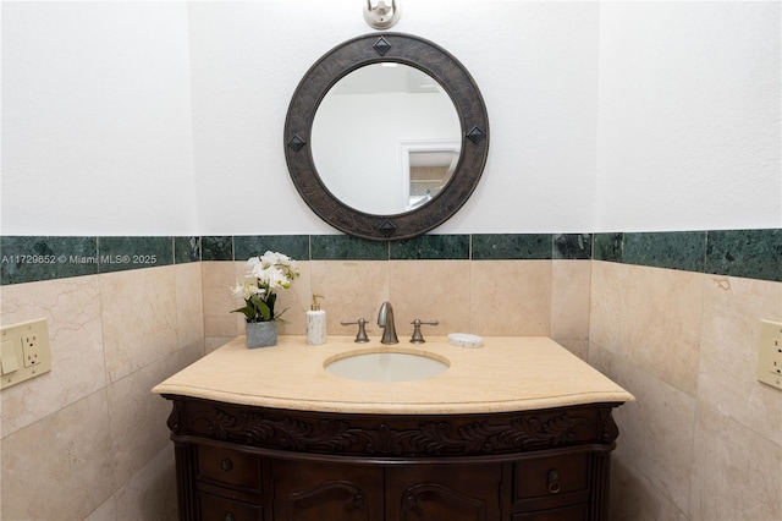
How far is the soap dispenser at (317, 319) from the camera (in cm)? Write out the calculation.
Opposite edges: (315, 293), (317, 345)
Physical size ~ 17.7 cm
Size in pixels = sqrt((317 - 315)**2 + (345 - 293)**2) = 52 px
Focal length ~ 360 px
Distance = focal length * physical size / size in pixels = 360 * 17.7 / 52 = 122.5 cm
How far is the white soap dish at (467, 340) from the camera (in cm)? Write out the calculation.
Opposite edges: (447, 338), (483, 342)
Physical size ~ 12.1 cm
Size in pixels = sqrt((483 - 447)**2 + (342 - 338)**2) = 36 px
Distance = focal length * physical size / size in pixels = 360 * 12.1 / 36 = 121.0 cm
